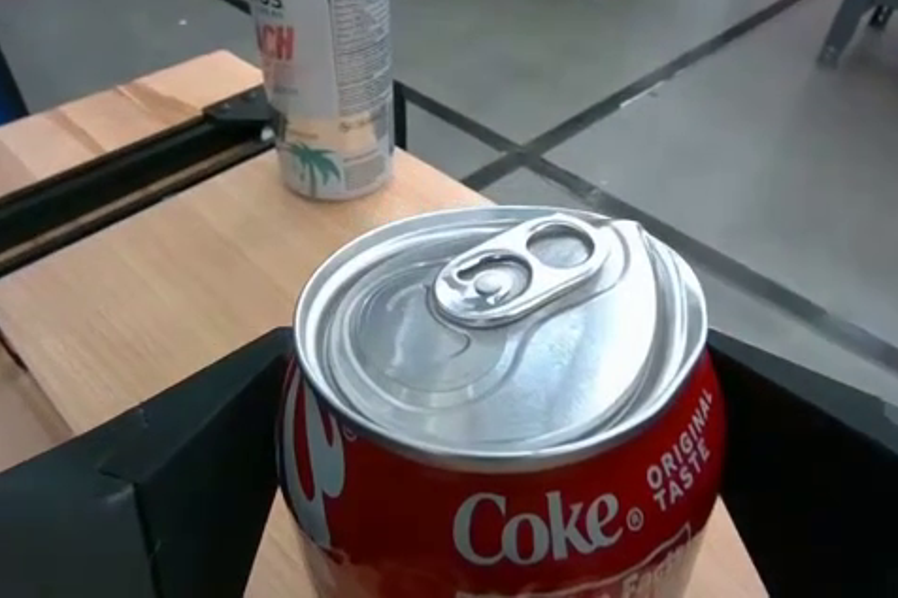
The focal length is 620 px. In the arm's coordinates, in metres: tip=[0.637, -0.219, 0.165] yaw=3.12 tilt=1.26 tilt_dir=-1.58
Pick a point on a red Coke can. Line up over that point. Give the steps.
Red Coke can: at (497, 323)
Where the gripper would land: (505, 359)
Gap right in the picture ≈ -0.004 m
Gap up in the picture ≈ -0.016 m (as if seen from straight overhead; perspective puts the point's pixel above the landing spot)
Picture right, in the arm's axes = (cos(yaw), sin(yaw)) = (cos(3.12), sin(3.12)) = (-1.000, 0.022)
Picture up, in the arm's axes = (-sin(yaw), cos(yaw)) = (-0.022, -1.000)
Move = gap right · picture right + gap up · picture up = -0.004 · (-1.000, 0.022) + (-0.016) · (-0.022, -1.000) = (0.004, 0.016) m
Goal = tip + move = (0.637, -0.219) + (0.004, 0.016) = (0.641, -0.203) m
Length of the move = √(0.004² + 0.016²) = 0.016 m
Lined up before the move (within 0.02 m)? 0.016 < 0.02, so yes
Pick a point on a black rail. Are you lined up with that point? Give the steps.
Black rail: at (55, 202)
Where the gripper would land: (505, 359)
Gap right in the picture ≈ -0.228 m
Gap up in the picture ≈ 0.204 m
Picture right, in the arm's axes = (cos(yaw), sin(yaw)) = (cos(3.12), sin(3.12)) = (-1.000, 0.022)
Picture up, in the arm's axes = (-sin(yaw), cos(yaw)) = (-0.022, -1.000)
Move = gap right · picture right + gap up · picture up = -0.228 · (-1.000, 0.022) + 0.204 · (-0.022, -1.000) = (0.224, -0.209) m
Goal = tip + move = (0.637, -0.219) + (0.224, -0.209) = (0.861, -0.428) m
Length of the move = √(0.224² + (-0.209)²) = 0.306 m
Lined up (within 0.02 m)? 0.306 ≥ 0.02, so no
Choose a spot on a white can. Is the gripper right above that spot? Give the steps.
White can: at (327, 51)
Where the gripper would land: (505, 359)
Gap right in the picture ≈ -0.059 m
Gap up in the picture ≈ 0.163 m
Picture right, in the arm's axes = (cos(yaw), sin(yaw)) = (cos(3.12), sin(3.12)) = (-1.000, 0.022)
Picture up, in the arm's axes = (-sin(yaw), cos(yaw)) = (-0.022, -1.000)
Move = gap right · picture right + gap up · picture up = -0.059 · (-1.000, 0.022) + 0.163 · (-0.022, -1.000) = (0.055, -0.164) m
Goal = tip + move = (0.637, -0.219) + (0.055, -0.164) = (0.692, -0.383) m
Length of the move = √(0.055² + (-0.164)²) = 0.173 m
Lined up (within 0.02 m)? 0.173 ≥ 0.02, so no
